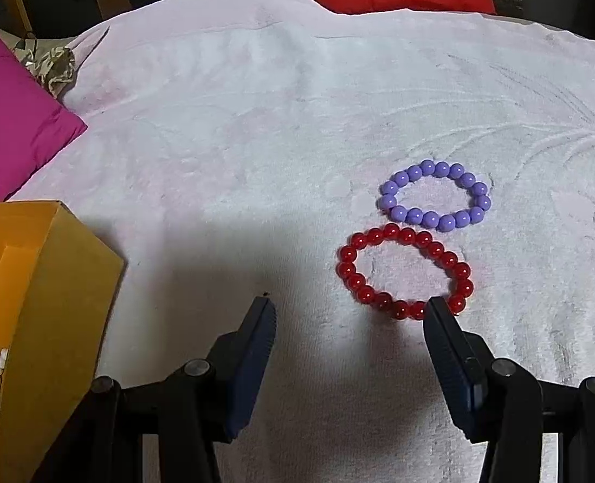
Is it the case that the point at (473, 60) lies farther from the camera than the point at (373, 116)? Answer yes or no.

yes

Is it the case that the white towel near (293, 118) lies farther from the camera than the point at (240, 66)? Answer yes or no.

no

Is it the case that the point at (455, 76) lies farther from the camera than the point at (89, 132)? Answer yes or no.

no

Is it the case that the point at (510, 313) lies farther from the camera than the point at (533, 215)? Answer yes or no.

no

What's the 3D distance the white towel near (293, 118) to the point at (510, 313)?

~21.1 cm

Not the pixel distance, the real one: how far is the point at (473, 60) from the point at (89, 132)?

~46.9 cm

